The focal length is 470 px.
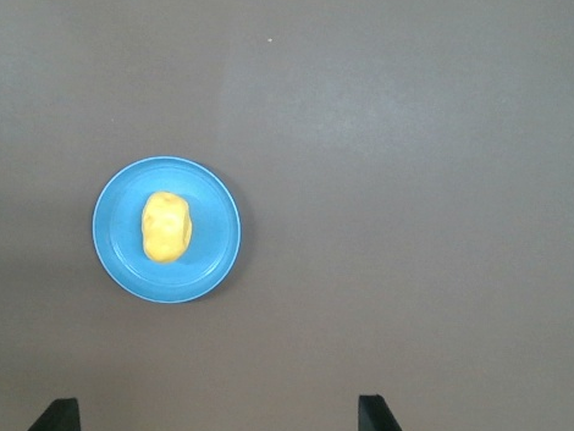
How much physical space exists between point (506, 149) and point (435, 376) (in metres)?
0.329

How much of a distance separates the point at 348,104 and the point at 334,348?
0.337 metres

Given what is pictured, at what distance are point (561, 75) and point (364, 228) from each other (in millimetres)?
318

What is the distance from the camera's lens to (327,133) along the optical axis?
24.98 inches

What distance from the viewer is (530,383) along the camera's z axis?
0.691 m

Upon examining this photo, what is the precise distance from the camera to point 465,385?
68.7 cm

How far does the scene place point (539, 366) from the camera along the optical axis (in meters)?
0.688

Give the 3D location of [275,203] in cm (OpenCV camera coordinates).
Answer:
(-1.7, -1.6, 64.3)

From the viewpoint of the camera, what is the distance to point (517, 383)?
0.690 m

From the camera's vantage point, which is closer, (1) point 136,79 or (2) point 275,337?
(1) point 136,79

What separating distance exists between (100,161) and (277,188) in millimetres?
242

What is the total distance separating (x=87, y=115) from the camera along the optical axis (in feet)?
2.022

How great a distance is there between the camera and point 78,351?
65.4cm

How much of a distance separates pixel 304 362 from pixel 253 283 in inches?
5.37

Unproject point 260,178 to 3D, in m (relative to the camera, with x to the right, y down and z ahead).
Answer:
(-0.036, -0.049, 0.638)

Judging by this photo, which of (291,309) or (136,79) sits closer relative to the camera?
(136,79)

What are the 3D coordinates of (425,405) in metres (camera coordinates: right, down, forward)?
(0.200, 0.276, 0.688)

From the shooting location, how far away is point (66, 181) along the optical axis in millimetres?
626

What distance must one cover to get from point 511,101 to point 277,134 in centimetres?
30.6

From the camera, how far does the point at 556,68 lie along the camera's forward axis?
638mm
